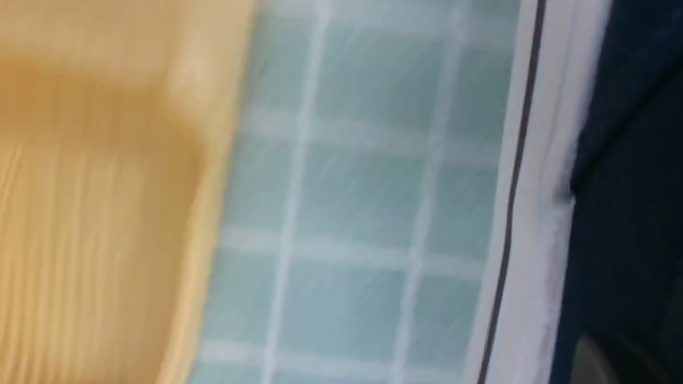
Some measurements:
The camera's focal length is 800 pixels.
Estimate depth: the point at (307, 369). 28.9 centimetres
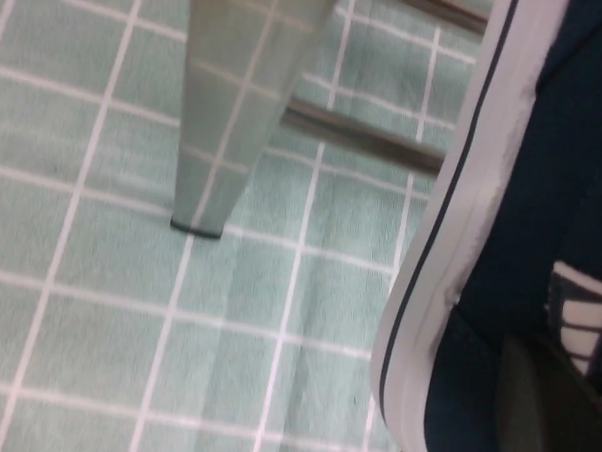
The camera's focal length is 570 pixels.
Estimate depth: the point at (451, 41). 29.7 centimetres
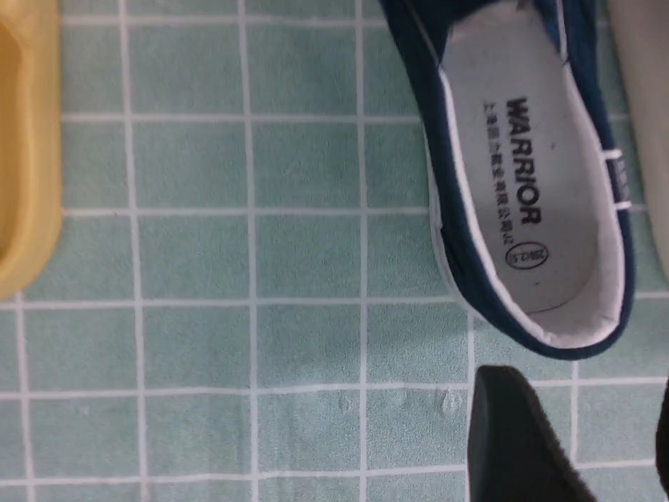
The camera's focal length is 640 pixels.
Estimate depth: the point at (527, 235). 24.8 centimetres
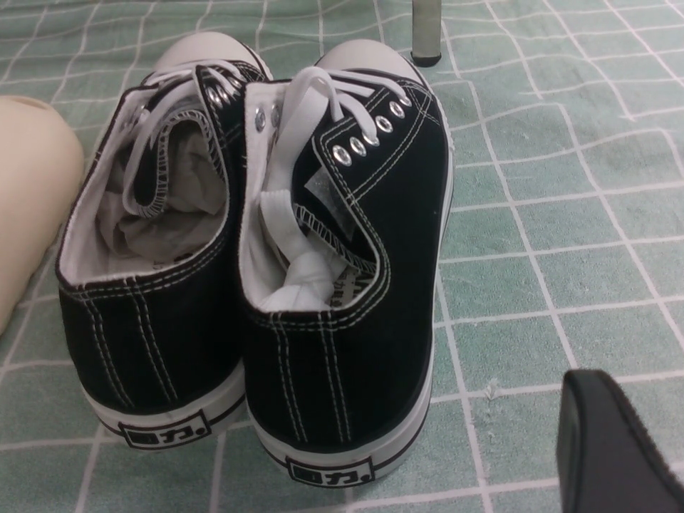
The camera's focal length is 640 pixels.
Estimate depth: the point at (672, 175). 33.8 centimetres
